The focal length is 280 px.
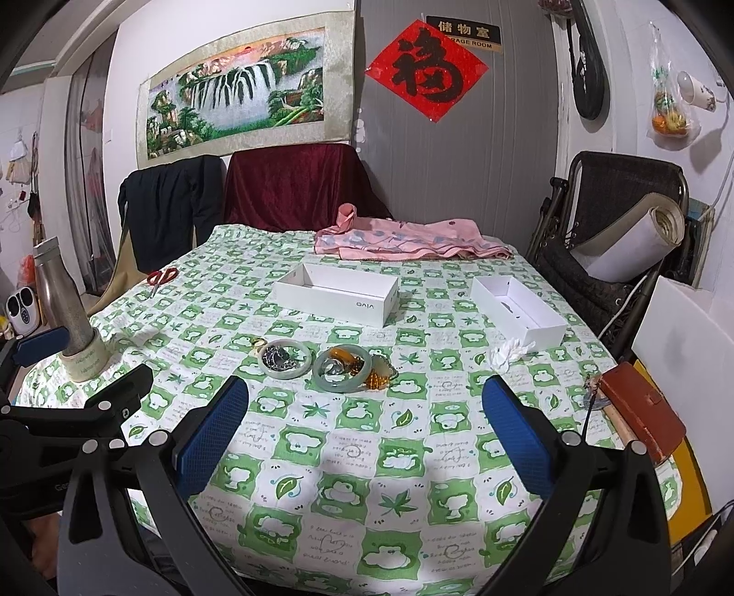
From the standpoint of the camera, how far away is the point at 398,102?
83.0cm

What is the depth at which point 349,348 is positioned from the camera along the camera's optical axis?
0.357 metres

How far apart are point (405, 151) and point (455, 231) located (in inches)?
13.63

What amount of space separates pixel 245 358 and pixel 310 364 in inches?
3.56

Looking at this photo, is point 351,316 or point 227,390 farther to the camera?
point 351,316

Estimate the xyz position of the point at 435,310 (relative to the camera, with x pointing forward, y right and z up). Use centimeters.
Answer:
(46.7, 11.9, -1.7)

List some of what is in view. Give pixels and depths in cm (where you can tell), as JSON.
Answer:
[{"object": "smaller box", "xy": [519, 305], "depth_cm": 48.1}, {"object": "steel bottle", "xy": [62, 305]}, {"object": "pale bangle", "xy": [285, 359]}, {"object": "open white box", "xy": [337, 294]}]

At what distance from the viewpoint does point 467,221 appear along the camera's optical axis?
0.950m

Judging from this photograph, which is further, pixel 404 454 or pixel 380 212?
pixel 380 212

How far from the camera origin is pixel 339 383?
297 mm

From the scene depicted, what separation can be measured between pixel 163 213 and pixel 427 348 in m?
1.147

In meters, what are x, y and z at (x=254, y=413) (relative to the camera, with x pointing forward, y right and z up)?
(0.265, -0.116, -0.120)

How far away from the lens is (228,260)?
666 millimetres

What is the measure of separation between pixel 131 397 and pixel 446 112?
3.598ft

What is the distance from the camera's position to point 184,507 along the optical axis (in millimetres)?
41

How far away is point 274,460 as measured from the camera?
0.217m

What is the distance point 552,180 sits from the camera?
0.774 meters

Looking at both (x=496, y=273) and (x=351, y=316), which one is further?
(x=496, y=273)
